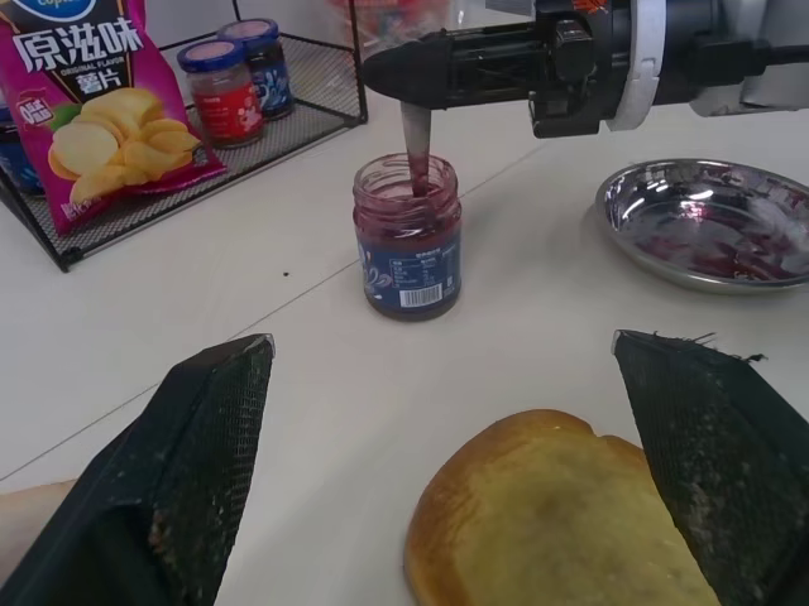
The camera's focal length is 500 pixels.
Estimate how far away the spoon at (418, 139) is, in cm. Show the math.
True span ≈ 4.2 cm
Endpoints: (415, 106), (425, 194)
Apparent span = √((425 - 415)² + (194 - 106)²) = 89 px
Depth = focal length · true span / apparent span = 500 · 4.2 / 89 = 23.6 cm
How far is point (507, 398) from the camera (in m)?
0.249
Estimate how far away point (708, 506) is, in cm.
7.2
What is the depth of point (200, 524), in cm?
6.7
